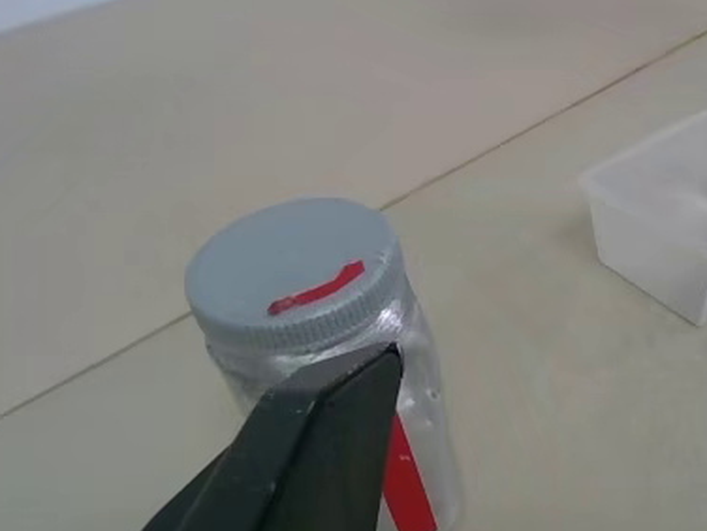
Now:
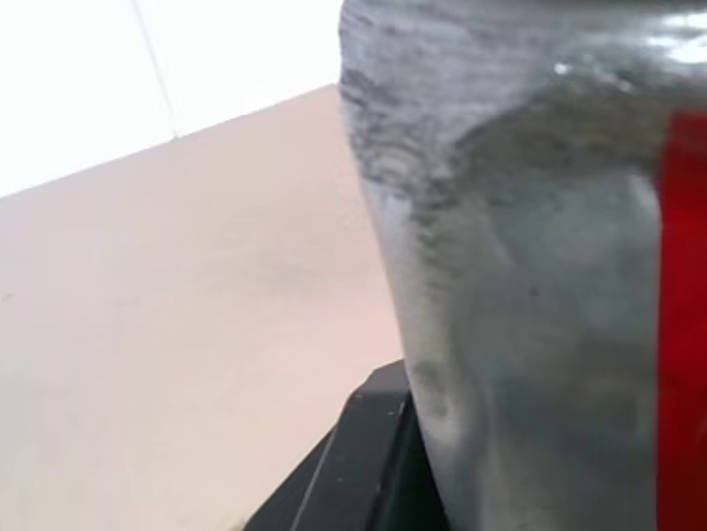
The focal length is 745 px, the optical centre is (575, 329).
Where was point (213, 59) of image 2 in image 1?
out of view
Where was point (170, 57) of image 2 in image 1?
out of view
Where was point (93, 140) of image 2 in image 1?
out of view
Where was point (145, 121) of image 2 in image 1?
out of view
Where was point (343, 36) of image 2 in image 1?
out of view
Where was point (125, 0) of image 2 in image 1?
out of view
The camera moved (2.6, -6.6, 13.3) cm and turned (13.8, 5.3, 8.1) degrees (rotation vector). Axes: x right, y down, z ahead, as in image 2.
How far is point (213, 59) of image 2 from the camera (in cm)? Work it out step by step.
Same point in image 1: out of view, so can't triangulate
Estimated depth ~ 59.7 cm
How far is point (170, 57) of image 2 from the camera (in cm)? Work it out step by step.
Same point in image 1: out of view, so can't triangulate
Estimated depth ~ 56.9 cm
